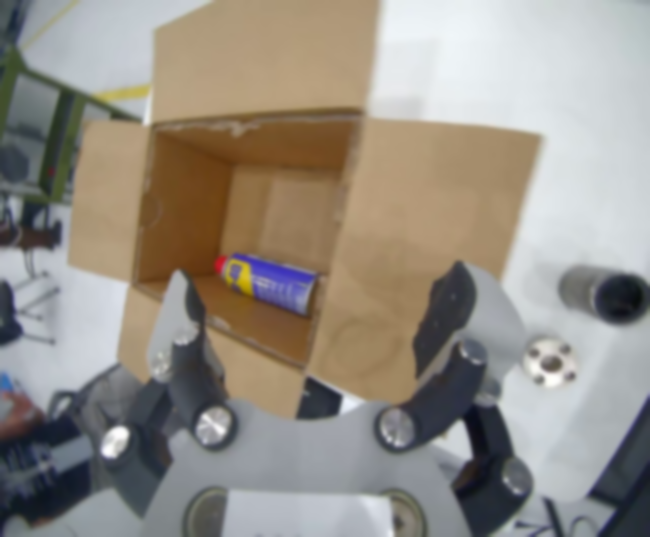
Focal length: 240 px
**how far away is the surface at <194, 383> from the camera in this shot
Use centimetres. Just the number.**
6.7

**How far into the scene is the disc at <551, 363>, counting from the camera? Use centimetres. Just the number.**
25.9

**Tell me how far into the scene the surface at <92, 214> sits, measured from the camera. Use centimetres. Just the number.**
34.3

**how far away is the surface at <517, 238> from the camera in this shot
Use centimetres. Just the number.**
27.4

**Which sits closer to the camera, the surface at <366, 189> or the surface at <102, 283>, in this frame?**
surface at <366, 189>

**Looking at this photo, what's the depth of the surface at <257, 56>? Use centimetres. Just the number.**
22.5

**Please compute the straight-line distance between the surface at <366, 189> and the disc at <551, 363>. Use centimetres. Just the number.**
29.9

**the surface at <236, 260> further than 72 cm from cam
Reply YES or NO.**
NO

